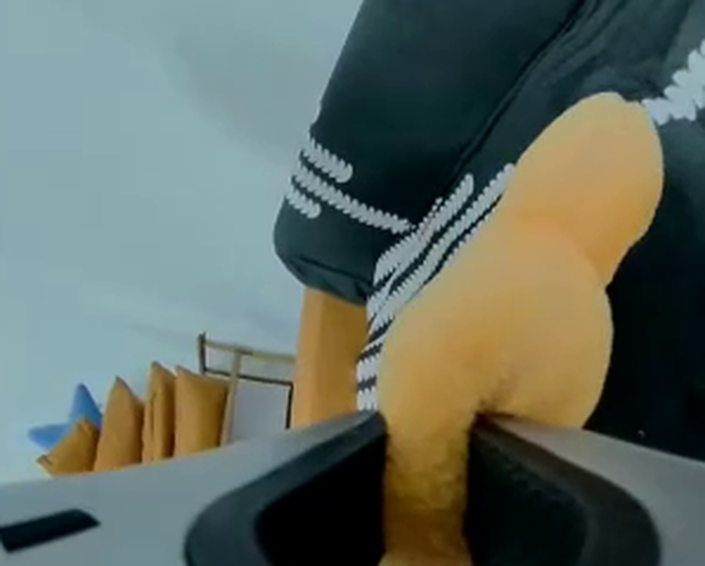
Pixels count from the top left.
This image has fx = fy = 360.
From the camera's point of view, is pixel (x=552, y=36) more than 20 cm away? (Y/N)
Y

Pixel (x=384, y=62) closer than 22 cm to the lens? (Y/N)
N

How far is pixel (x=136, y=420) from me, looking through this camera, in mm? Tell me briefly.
Pixel (x=136, y=420) lies at roughly 953 mm from the camera.

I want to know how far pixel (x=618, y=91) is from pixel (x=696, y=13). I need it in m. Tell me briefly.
Pixel (x=618, y=91) and pixel (x=696, y=13) sit about 0.121 m from each other.

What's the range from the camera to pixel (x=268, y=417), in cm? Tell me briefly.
Looking through the camera, pixel (x=268, y=417) is about 131.0 cm away.

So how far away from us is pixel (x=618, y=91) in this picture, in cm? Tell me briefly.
Seen from the camera, pixel (x=618, y=91) lies at a depth of 28.8 cm.

